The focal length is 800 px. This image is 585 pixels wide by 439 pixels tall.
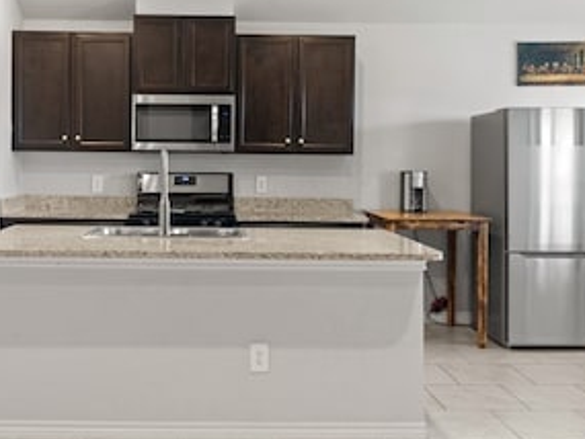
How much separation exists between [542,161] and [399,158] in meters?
1.19

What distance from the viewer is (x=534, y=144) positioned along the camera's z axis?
5.59 metres

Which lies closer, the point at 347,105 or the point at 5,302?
the point at 5,302

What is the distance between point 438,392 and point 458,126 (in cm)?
266

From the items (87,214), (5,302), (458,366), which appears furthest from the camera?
(87,214)

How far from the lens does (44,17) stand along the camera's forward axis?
5956 mm

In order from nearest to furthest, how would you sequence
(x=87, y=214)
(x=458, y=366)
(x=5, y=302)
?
(x=5, y=302) < (x=458, y=366) < (x=87, y=214)

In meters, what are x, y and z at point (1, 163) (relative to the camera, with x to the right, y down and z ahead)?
(-2.06, -0.40, 5.48)

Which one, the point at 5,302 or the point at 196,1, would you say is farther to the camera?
the point at 196,1

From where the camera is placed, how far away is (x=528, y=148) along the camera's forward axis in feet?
18.3

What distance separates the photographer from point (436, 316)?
647cm

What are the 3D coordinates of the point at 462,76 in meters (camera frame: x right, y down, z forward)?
(1.34, -1.14, 6.43)

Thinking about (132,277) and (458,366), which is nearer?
(132,277)

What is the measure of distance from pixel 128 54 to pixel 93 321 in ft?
9.34

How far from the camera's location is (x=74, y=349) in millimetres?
3468

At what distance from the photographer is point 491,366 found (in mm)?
5155

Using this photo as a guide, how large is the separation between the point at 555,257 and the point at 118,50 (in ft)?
11.2

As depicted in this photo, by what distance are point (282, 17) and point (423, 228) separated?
1.97 metres

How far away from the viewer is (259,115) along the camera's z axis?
5.90 meters

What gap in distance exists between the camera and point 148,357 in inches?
138

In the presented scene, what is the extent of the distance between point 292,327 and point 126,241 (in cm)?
82

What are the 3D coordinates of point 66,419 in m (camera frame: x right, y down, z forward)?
(-1.00, 0.88, 3.49)

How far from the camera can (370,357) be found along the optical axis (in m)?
3.60
